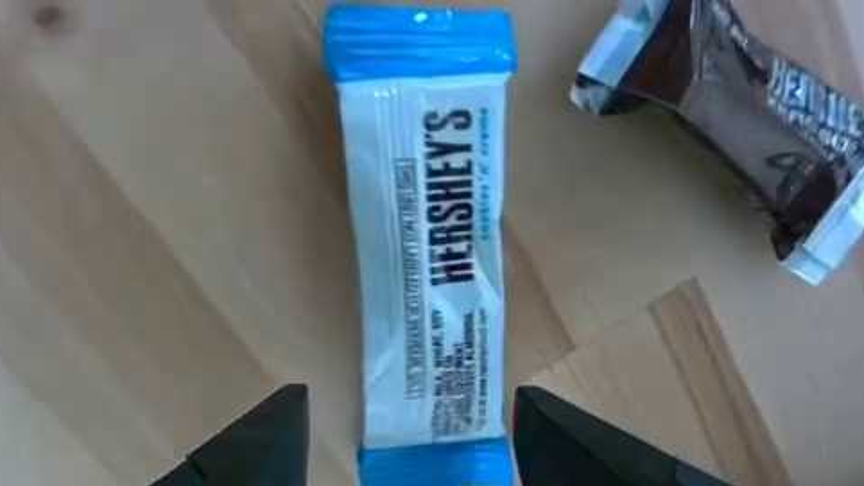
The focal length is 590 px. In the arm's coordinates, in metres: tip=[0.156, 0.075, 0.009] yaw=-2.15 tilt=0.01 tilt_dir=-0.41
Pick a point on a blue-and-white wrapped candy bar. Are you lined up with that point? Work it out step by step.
Blue-and-white wrapped candy bar: pixel (427, 269)
Spot straight below the gripper: (425, 406)
Gap right in the picture ~ -0.001 m
Gap up in the picture ~ 0.027 m
Picture right, in the arm's axes = (cos(yaw), sin(yaw)) = (cos(-2.15), sin(-2.15)) = (-0.547, -0.837)
Picture up, in the arm's axes = (-sin(yaw), cos(yaw)) = (0.837, -0.547)
Move = gap right * picture right + gap up * picture up = -0.001 * (-0.547, -0.837) + 0.027 * (0.837, -0.547) = (0.023, -0.014) m
Goal = tip + move = (0.156, 0.075) + (0.023, -0.014) = (0.179, 0.061) m
Length of the move = sqrt(0.023**2 + (-0.014)**2) = 0.027 m
Lined up (within 0.02 m)? 0.027 >= 0.02, so no
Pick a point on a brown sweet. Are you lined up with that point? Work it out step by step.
Brown sweet: pixel (750, 124)
Spot straight below the gripper: (425, 406)
Gap right in the picture ~ 0.055 m
Gap up in the picture ~ 0.053 m
Picture right, in the arm's axes = (cos(yaw), sin(yaw)) = (cos(-2.15), sin(-2.15)) = (-0.547, -0.837)
Picture up, in the arm's axes = (-sin(yaw), cos(yaw)) = (0.837, -0.547)
Move = gap right * picture right + gap up * picture up = 0.055 * (-0.547, -0.837) + 0.053 * (0.837, -0.547) = (0.014, -0.075) m
Goal = tip + move = (0.156, 0.075) + (0.014, -0.075) = (0.170, 0.000) m
Length of the move = sqrt(0.014**2 + (-0.075)**2) = 0.076 m
Lined up (within 0.02 m)? 0.076 >= 0.02, so no
